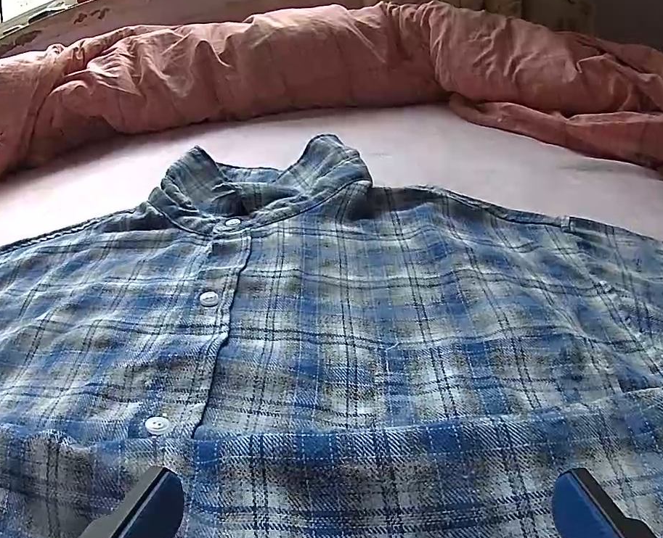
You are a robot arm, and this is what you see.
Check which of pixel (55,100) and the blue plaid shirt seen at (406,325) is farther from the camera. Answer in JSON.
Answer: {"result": "pixel (55,100)"}
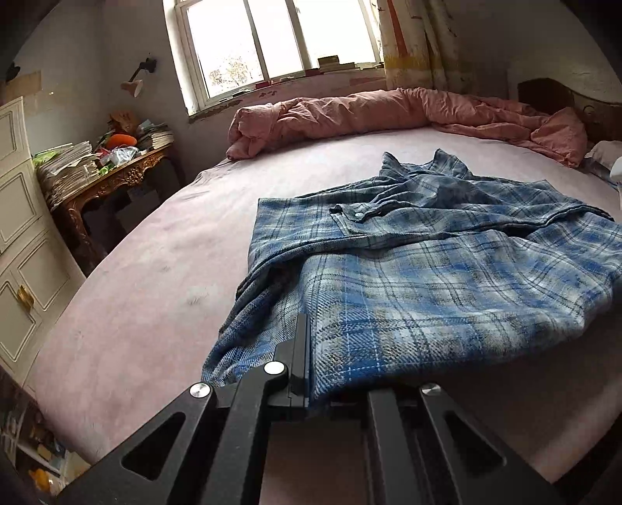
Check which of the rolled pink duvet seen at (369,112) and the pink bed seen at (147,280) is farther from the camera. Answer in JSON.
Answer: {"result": "rolled pink duvet"}
